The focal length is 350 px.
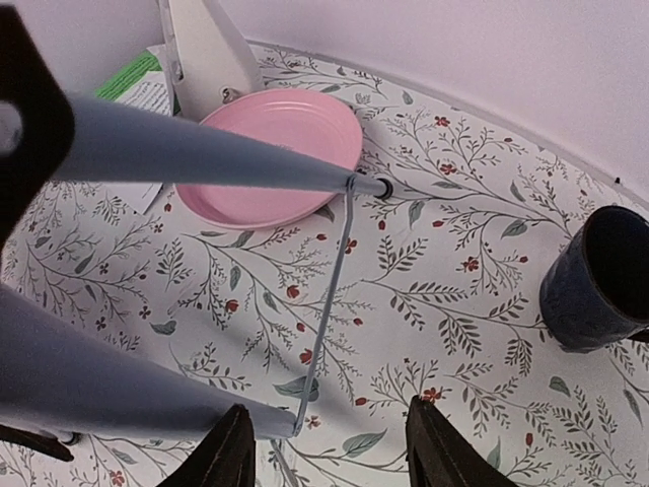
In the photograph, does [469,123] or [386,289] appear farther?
[469,123]

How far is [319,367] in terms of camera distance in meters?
0.245

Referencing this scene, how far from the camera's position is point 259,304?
0.277 meters

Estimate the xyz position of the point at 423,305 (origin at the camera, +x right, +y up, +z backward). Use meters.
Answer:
(0.076, -0.050, -0.260)

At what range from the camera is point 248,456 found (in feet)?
0.287

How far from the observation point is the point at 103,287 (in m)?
0.302

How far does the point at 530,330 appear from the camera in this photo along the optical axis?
236 millimetres

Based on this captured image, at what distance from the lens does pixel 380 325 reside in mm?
256

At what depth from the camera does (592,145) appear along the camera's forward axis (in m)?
0.317

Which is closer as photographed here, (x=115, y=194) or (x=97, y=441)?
(x=97, y=441)

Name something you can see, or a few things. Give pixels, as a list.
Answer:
- tube [132, 380]

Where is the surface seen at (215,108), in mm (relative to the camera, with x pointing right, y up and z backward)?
(-138, 166, -395)

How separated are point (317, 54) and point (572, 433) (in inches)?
22.89

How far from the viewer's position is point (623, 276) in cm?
20.0

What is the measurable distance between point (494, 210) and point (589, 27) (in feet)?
0.726

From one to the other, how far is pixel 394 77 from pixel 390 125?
0.123 m

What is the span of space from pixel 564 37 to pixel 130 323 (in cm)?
51.4

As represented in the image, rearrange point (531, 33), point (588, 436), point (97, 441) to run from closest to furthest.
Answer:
point (588, 436) → point (97, 441) → point (531, 33)
